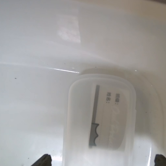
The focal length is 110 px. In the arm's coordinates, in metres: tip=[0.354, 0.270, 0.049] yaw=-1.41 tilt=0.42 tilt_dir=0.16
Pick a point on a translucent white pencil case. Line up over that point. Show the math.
Translucent white pencil case: at (99, 134)
Spot straight below the gripper: (99, 145)
Gap right in the picture ≈ -0.001 m
Gap up in the picture ≈ 0.012 m
Picture right, in the arm's axes = (cos(yaw), sin(yaw)) = (cos(-1.41), sin(-1.41)) = (0.160, -0.987)
Picture up, in the arm's axes = (-sin(yaw), cos(yaw)) = (0.987, 0.160)
Move = gap right × picture right + gap up × picture up = -0.001 × (0.160, -0.987) + 0.012 × (0.987, 0.160) = (0.012, 0.003) m
Goal = tip + move = (0.354, 0.270) + (0.012, 0.003) = (0.366, 0.273) m
Distance to move = √(0.012² + 0.003²) = 0.012 m
Lined up before moving (within 0.02 m)? 0.012 < 0.02, so yes
